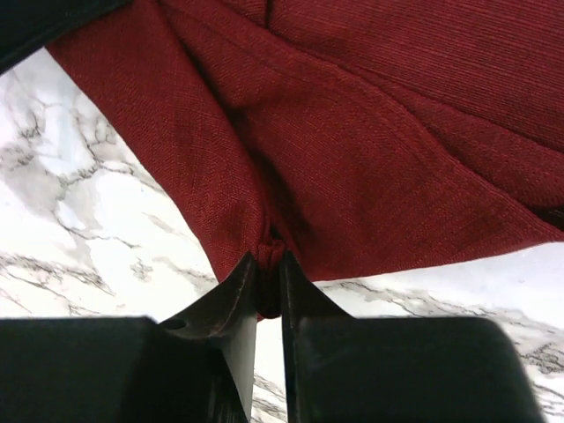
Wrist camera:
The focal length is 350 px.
Which of the point at (268,383) or the point at (504,164) is the shorter distance from the camera? The point at (504,164)
How far apart, point to point, are the point at (347,117) and the point at (543,221)? Roughly 0.079m
How far does the camera sit from the point at (347,117)? Roughly 0.130m
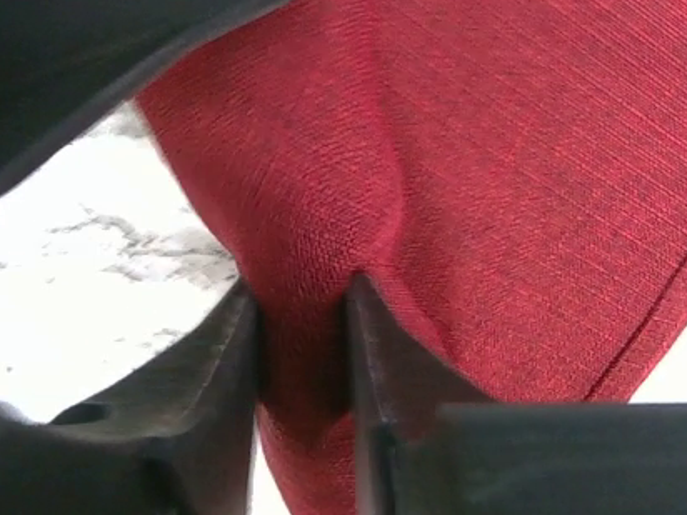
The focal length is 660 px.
Which of the point at (249,44) or the point at (546,282) is the shorter distance from the camera? The point at (249,44)
How far apart, point to point, are the point at (389,50) and the point at (214,50)? Roughly 0.038m
How far does the camera sit from the point at (214,50)? Roughly 0.121m
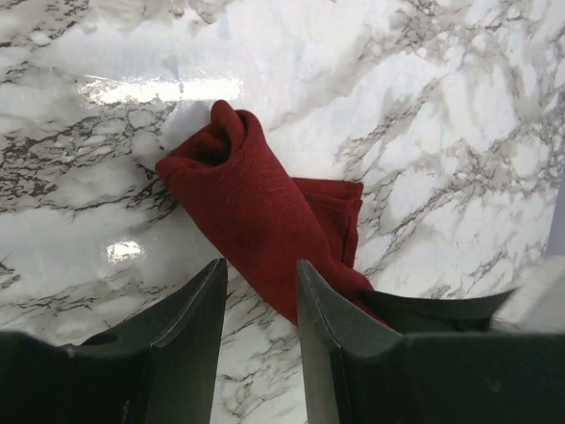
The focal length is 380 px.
Which of the point at (417,178) or the point at (257,354) is the shorter distance from the camera? The point at (257,354)
How far apart, point to point, are the point at (190,284) and the point at (245,191)? Roughly 0.085m
How far does the camera sit from the point at (152,128)? Roughly 0.182m
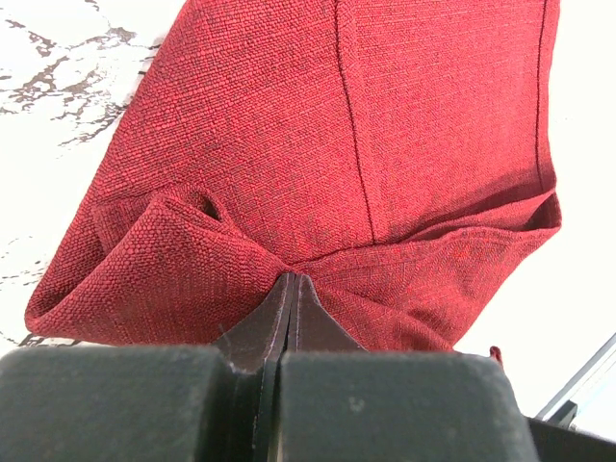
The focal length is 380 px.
Which of the point at (28,250) or the point at (504,295) is the shorter distance from the camera? The point at (28,250)
How far apart, point to point, are the point at (595,111) and the point at (573,239)? Roughly 0.110m
How far does the camera sit from the point at (369,234)? Roughly 0.174m
